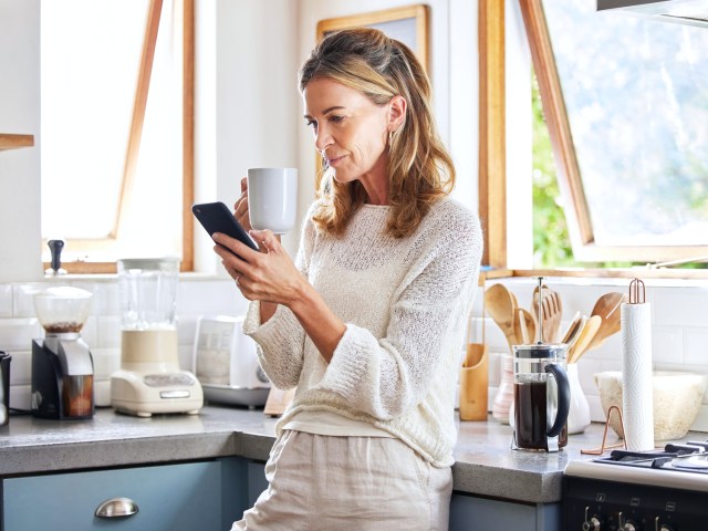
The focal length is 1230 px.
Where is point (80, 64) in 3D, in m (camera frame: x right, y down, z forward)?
(-0.86, -0.63, 3.88)

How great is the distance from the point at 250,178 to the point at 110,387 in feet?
4.63

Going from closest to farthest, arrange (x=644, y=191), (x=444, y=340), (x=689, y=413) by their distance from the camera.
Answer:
(x=444, y=340), (x=689, y=413), (x=644, y=191)

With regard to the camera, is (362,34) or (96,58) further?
(96,58)

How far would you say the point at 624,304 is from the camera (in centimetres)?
269

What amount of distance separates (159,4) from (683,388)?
2.08 metres

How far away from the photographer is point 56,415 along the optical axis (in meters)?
3.29

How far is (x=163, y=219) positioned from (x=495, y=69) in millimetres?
1190

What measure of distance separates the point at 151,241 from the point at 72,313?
62cm

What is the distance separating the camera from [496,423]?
3199 mm

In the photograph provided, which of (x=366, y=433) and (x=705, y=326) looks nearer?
(x=366, y=433)

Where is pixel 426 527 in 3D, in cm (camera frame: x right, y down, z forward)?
(14, 50, 236)

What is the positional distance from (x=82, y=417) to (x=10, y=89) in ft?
3.10

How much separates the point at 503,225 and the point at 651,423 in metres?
1.07

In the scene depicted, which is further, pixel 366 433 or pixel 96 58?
pixel 96 58

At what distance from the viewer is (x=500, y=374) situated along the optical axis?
11.3 feet

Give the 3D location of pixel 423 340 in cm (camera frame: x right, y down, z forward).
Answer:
(13, 14, 225)

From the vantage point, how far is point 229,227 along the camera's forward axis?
216cm

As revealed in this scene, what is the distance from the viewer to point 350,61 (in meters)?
2.36

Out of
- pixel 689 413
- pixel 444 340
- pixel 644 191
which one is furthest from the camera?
pixel 644 191

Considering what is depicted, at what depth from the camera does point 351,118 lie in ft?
7.76

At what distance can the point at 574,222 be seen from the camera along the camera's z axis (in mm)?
3619

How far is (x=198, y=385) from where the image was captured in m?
3.45
